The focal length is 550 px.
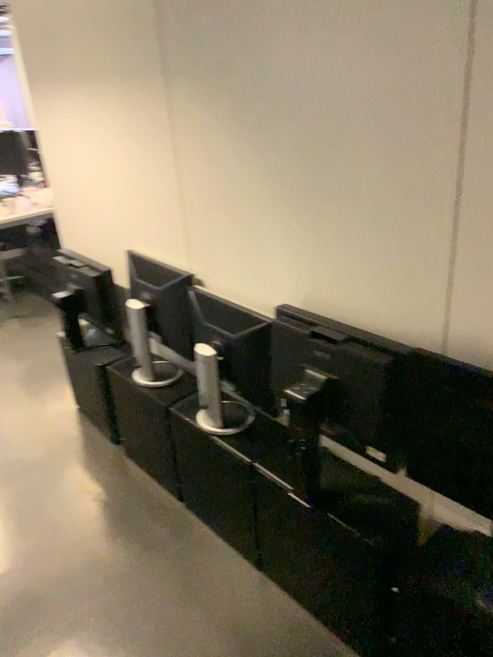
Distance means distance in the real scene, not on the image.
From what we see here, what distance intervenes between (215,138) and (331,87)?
1.54 feet

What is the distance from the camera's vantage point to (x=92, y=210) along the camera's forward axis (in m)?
2.43

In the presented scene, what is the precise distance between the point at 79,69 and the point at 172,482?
1.67 meters

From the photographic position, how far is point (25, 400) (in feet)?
9.91

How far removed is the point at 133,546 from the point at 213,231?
3.88 ft

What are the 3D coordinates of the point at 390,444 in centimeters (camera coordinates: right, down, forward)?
(36, 31, 138)

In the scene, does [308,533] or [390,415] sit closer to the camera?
[390,415]

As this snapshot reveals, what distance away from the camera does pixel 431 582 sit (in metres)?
1.26

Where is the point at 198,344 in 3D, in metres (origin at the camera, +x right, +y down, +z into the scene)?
(-0.16, 0.07, 1.81)

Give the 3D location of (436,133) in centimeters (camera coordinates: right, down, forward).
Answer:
(39, -38, 111)

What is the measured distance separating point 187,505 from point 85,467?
0.57 m

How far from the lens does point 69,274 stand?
288cm

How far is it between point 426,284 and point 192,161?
2.92 feet

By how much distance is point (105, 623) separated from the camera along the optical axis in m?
1.72

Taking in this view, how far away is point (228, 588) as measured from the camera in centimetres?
181

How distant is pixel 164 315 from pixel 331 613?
3.68 ft

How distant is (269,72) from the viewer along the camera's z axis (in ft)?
4.56

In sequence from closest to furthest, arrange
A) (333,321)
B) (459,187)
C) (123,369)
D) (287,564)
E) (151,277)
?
(459,187)
(333,321)
(287,564)
(151,277)
(123,369)

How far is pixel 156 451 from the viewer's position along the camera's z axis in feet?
7.30

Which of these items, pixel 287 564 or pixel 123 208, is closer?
pixel 287 564

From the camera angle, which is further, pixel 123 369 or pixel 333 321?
pixel 123 369

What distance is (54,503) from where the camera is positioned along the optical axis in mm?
2248

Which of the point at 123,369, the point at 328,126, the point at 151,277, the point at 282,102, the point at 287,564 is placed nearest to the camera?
the point at 328,126
